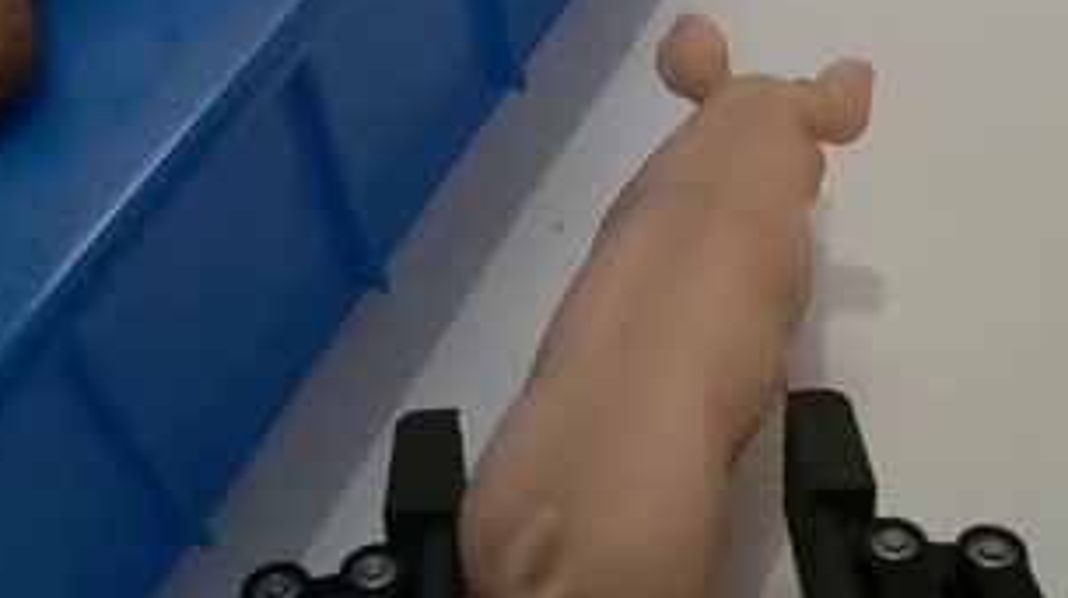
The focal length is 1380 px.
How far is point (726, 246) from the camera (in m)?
0.17
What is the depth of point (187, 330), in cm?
17.1
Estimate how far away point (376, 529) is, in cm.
19.3
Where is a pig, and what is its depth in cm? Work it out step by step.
Location: (597, 508)
Opposite edges: (547, 335), (767, 406)
Apparent size = sqrt((767 - 547)**2 + (406 - 335)**2) = 231 px
True size ~ 2.8 cm
Depth = focal length * true size / apparent size = 1380 * 2.8 / 231 = 16.7 cm
